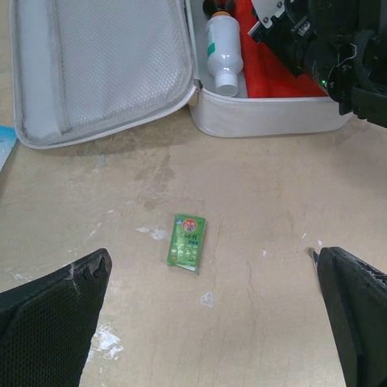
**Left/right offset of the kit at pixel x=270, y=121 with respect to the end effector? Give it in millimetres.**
My estimate is 46mm right.

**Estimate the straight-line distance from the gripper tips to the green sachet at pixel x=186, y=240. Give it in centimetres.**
That's about 24cm.

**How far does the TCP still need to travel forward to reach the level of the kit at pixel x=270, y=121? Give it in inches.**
The kit at pixel x=270, y=121: 11in.

